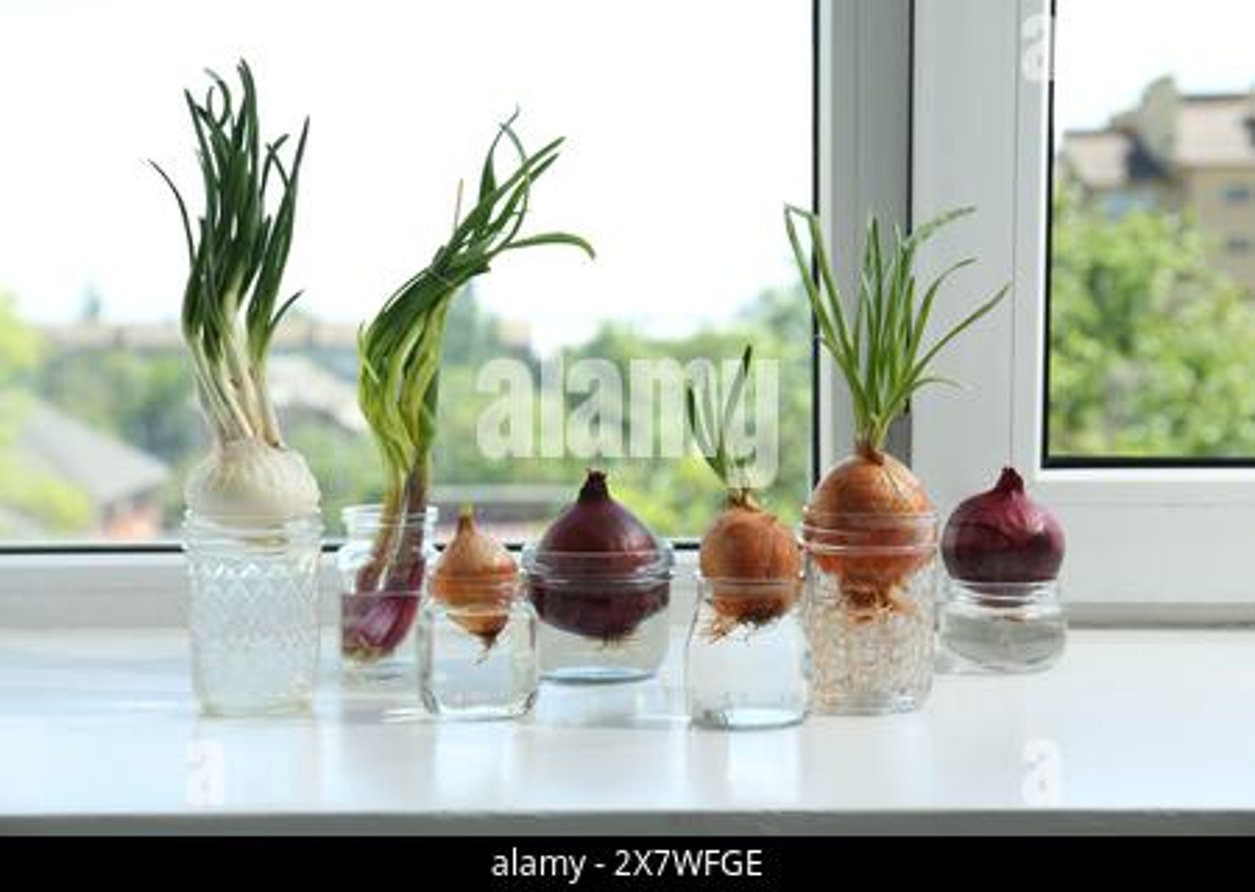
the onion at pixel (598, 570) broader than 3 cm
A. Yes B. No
A

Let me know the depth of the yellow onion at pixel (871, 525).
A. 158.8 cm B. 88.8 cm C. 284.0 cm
A

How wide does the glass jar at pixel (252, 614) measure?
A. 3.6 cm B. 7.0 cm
B

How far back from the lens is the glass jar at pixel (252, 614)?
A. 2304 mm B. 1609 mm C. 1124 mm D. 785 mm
B

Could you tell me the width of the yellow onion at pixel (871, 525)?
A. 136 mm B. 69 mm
B

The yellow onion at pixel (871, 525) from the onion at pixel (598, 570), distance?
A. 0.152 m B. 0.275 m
A

